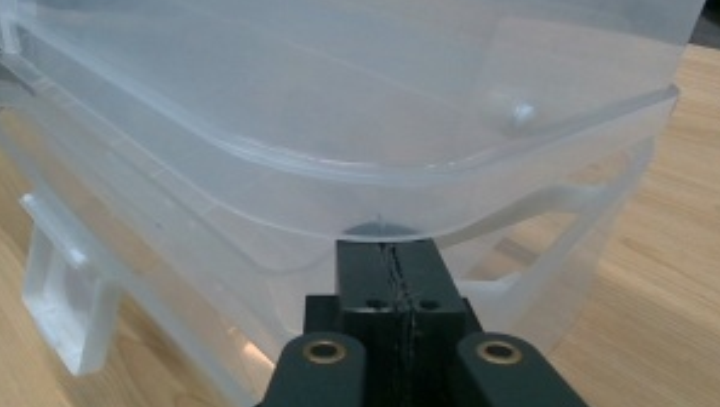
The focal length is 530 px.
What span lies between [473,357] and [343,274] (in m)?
0.030

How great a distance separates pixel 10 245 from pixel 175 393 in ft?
0.622

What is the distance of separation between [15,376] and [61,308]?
89 mm

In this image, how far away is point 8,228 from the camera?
36.3 cm

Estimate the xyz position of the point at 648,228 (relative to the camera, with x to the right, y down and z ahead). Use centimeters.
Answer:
(16.2, 1.5, 30.3)

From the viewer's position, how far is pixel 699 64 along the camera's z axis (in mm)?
424

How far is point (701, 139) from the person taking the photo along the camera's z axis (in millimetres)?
357

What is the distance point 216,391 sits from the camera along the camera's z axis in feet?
0.824

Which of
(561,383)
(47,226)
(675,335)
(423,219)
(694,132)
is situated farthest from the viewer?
(694,132)

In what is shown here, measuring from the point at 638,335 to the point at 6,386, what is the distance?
1.061ft

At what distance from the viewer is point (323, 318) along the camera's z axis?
0.299 feet

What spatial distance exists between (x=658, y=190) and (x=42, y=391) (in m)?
0.367

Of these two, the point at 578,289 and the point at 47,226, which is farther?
the point at 578,289

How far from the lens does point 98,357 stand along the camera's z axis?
21.0 cm

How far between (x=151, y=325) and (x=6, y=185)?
0.719ft

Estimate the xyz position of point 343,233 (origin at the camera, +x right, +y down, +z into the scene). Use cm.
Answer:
(-0.4, 0.7, 12.3)

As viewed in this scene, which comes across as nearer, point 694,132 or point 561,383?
point 561,383

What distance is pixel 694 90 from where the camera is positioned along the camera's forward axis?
0.399 meters

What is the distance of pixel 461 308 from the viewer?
0.274 ft

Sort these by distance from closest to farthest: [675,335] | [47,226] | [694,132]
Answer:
[47,226], [675,335], [694,132]

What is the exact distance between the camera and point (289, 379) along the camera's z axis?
0.067 metres

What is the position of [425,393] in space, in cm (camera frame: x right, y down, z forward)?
(1.0, 3.0, 8.3)
